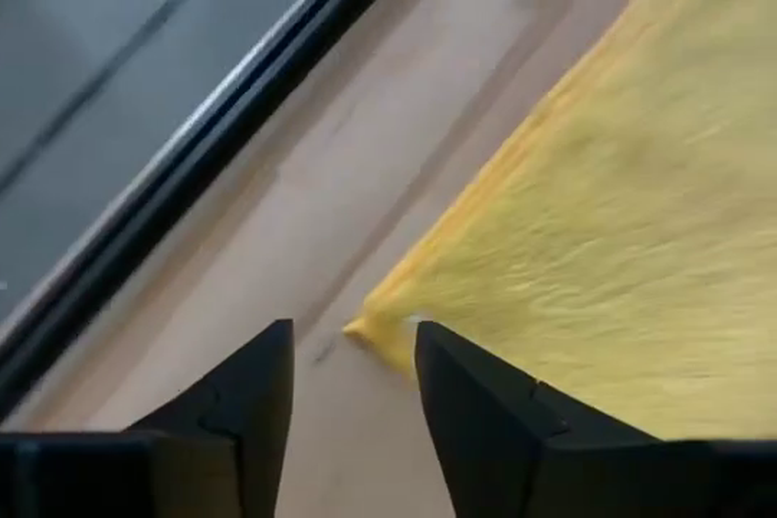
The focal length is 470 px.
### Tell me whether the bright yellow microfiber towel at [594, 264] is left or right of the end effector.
I'm going with right.

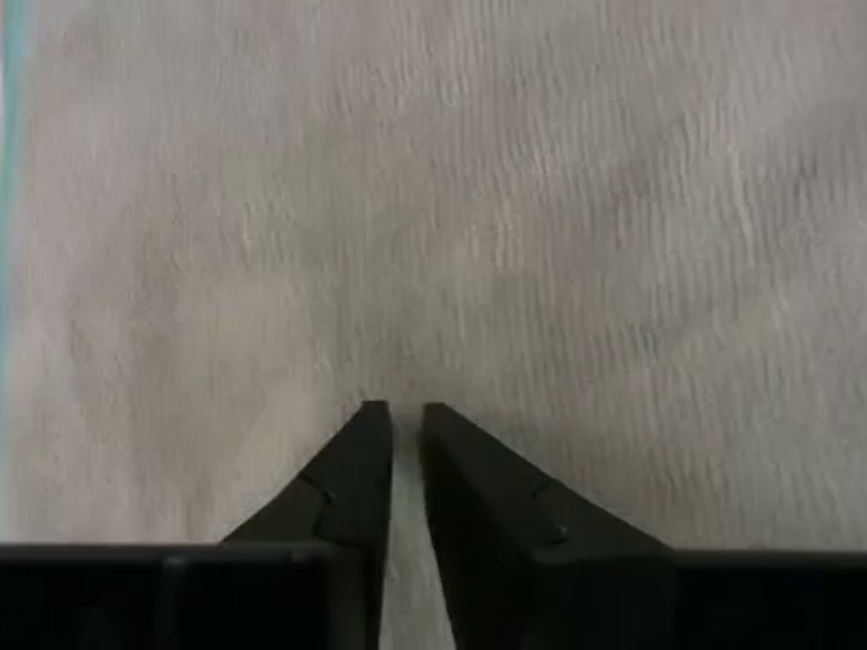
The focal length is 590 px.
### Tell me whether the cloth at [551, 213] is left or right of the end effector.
I'm going with right.

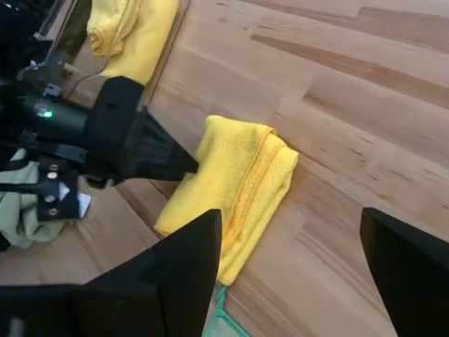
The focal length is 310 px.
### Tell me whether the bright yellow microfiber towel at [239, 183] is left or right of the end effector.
I'm going with left.

